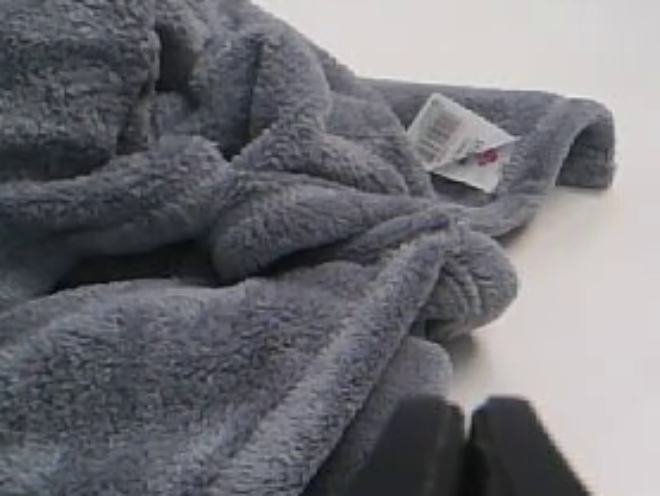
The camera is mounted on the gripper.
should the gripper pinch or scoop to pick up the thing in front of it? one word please pinch
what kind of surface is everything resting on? it's a plain, smooth, white or off-white surface.
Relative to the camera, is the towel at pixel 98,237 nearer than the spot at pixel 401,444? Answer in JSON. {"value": false}
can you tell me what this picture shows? a crumpled, fuzzy grey cloth with a white tag lies on a pale surface, with dark gripper fingers at the bottom edge.
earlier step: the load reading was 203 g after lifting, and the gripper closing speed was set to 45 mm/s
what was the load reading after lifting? it was 203 g
